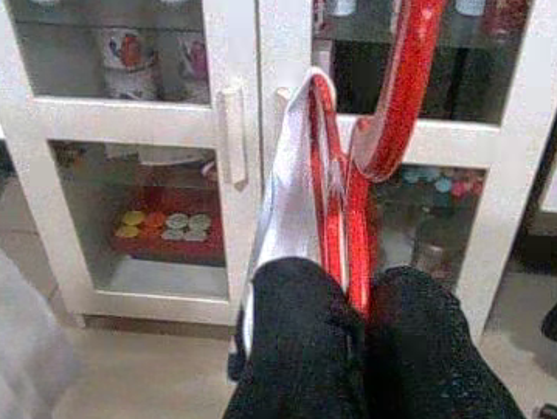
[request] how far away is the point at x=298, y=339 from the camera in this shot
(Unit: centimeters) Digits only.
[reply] 7.3
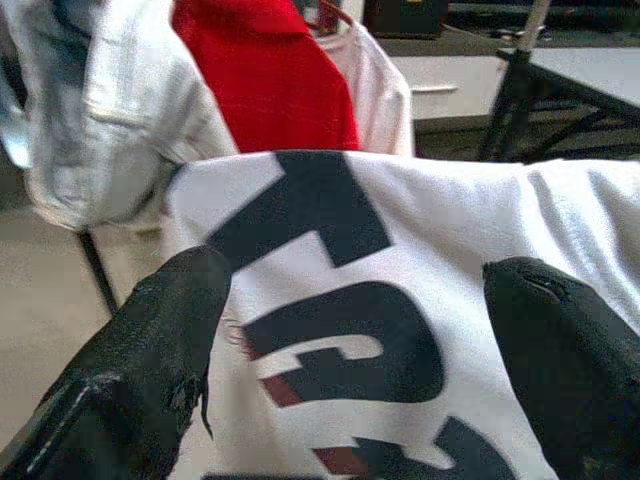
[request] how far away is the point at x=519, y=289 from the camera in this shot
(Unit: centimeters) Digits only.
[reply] 8.6
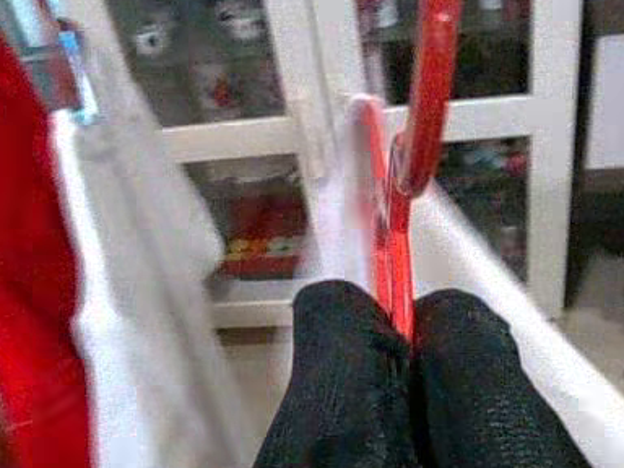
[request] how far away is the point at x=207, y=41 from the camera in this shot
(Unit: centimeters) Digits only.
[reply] 101.4
